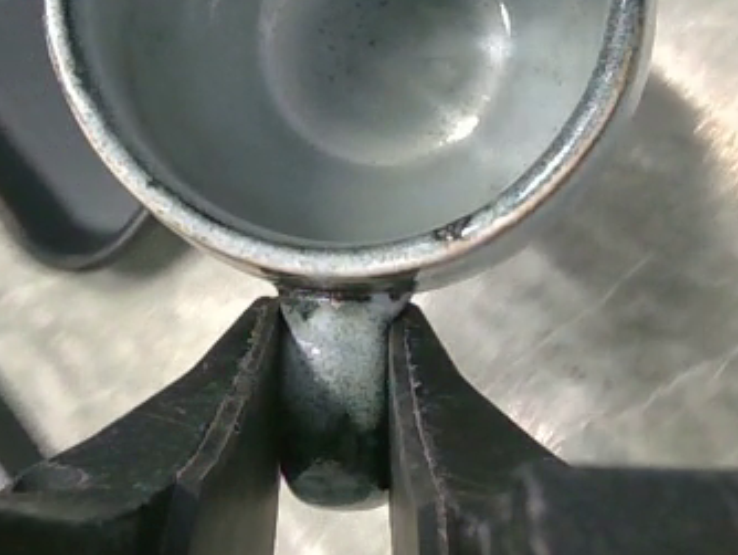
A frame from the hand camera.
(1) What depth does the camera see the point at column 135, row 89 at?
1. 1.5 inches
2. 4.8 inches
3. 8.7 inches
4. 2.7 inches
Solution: 2.
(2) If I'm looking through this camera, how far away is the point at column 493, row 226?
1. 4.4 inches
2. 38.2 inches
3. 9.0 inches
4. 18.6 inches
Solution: 1.
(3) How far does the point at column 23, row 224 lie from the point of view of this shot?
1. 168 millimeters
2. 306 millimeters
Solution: 2.
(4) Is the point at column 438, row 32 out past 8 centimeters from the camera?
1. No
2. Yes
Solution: 2.
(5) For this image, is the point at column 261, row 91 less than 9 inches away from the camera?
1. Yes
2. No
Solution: 1.
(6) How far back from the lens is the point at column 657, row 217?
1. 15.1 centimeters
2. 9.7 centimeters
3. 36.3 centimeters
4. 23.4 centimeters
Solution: 4.
